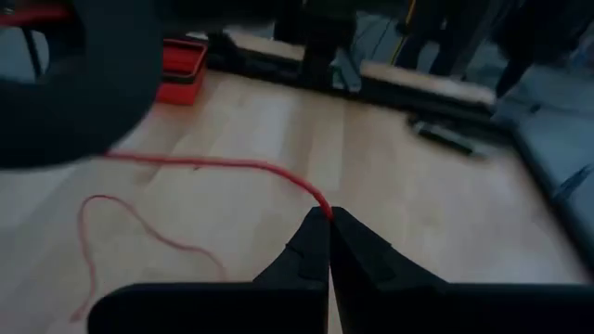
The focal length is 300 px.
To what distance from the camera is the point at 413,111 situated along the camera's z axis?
0.532 m

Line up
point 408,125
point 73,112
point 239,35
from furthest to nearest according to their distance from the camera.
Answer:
point 239,35, point 408,125, point 73,112

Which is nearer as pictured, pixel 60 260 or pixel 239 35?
pixel 60 260

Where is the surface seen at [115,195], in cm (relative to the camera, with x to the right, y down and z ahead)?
(-19.6, 2.8, 31.8)

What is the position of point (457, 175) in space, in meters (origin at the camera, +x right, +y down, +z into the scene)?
(0.230, 0.011, 0.437)

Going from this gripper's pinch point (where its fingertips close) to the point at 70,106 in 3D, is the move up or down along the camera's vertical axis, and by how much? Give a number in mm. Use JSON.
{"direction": "up", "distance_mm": 34}

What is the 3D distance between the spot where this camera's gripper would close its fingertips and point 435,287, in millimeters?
72

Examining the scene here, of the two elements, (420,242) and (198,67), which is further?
(198,67)

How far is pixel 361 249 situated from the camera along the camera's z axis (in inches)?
2.81

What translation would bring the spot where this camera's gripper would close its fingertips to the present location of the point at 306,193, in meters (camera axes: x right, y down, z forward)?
(-0.002, 0.012, 0.256)

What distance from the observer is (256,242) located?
30.6cm

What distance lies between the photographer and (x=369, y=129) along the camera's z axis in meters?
0.484

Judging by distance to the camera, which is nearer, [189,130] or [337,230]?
[337,230]

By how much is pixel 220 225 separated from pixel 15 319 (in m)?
0.168

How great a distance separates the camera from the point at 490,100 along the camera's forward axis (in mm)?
604

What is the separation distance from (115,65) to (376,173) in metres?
0.368

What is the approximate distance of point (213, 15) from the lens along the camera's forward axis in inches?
4.86

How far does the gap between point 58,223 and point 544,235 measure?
1.816 ft

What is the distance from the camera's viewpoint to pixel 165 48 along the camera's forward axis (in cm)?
48.7

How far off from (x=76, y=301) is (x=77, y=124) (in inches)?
9.43

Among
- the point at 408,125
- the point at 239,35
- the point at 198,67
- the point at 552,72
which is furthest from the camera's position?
the point at 552,72

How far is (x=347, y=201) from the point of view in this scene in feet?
1.205

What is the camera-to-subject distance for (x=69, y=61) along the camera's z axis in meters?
0.074

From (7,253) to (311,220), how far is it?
12.30 inches

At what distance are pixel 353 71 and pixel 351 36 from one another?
2.49 inches

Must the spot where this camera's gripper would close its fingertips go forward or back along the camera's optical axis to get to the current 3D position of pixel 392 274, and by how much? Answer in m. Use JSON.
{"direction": "back", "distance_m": 0.049}

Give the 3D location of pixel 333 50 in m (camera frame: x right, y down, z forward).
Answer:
(0.057, -0.198, 0.503)
